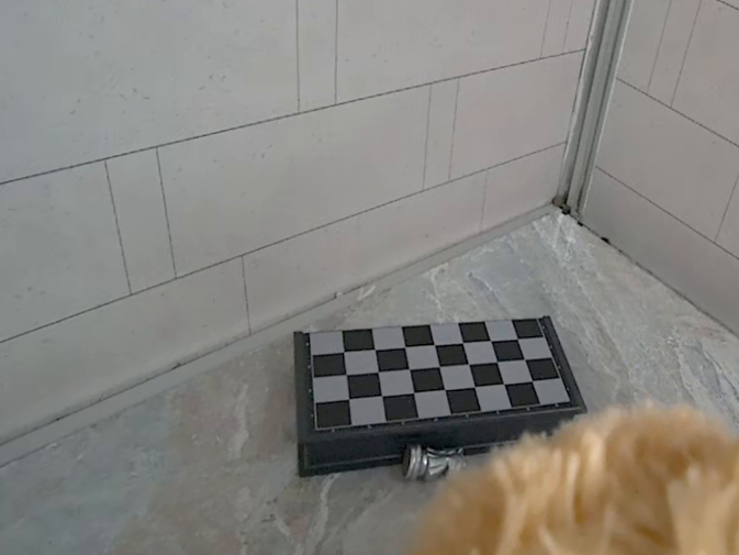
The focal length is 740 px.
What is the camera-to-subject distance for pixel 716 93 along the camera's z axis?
782 mm

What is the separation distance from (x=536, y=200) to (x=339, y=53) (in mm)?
395

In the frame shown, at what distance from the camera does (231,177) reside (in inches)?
27.52

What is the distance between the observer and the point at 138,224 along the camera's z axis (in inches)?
26.56

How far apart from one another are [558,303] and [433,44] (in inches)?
11.67

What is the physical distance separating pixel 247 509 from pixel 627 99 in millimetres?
620

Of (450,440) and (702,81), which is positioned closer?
(450,440)

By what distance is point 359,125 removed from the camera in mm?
747

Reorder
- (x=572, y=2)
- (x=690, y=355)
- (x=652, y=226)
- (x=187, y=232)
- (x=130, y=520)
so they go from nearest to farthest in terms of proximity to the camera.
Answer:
(x=130, y=520) → (x=187, y=232) → (x=690, y=355) → (x=572, y=2) → (x=652, y=226)

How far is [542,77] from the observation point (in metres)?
0.86

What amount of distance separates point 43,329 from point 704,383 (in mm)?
603

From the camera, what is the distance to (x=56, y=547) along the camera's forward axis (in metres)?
0.61

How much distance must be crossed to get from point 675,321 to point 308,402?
0.42 meters

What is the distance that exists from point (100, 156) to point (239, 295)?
7.61 inches

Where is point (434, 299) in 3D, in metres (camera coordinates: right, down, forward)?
(0.077, 0.023, 0.820)

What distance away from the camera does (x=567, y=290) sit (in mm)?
833

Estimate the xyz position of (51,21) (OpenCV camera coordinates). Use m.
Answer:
(-0.195, -0.158, 0.557)

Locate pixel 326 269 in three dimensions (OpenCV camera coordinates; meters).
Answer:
(-0.035, -0.007, 0.823)

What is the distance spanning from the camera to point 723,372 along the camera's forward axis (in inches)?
29.01

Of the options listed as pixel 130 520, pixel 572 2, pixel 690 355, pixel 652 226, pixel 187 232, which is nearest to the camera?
pixel 130 520

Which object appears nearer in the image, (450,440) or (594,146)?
(450,440)

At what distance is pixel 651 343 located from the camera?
2.520 ft

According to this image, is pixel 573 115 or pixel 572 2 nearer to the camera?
pixel 572 2
